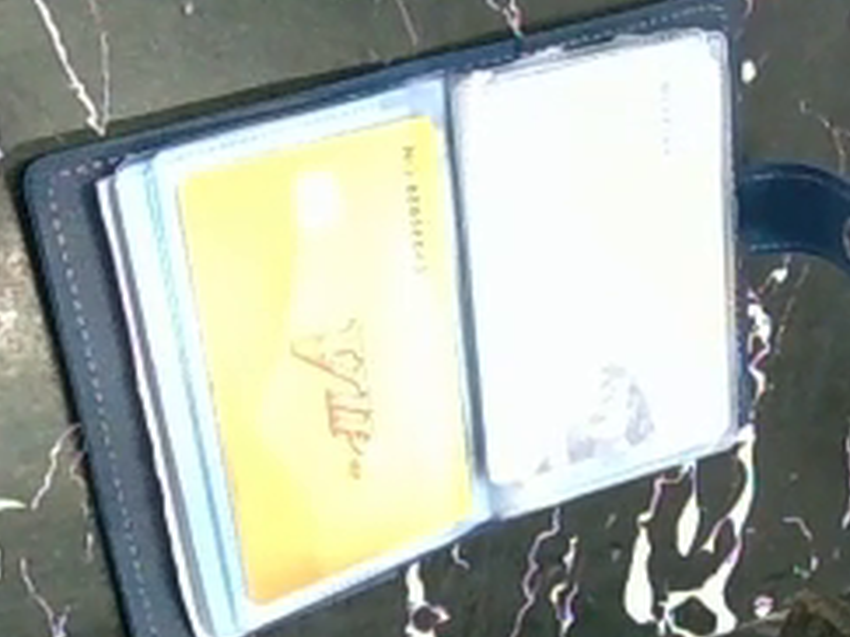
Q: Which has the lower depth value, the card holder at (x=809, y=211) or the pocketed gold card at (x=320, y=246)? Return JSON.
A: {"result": "pocketed gold card"}
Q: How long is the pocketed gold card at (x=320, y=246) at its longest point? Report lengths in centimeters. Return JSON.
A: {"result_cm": 8.5}
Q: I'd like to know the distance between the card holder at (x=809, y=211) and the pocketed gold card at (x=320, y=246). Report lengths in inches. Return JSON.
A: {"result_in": 4.7}
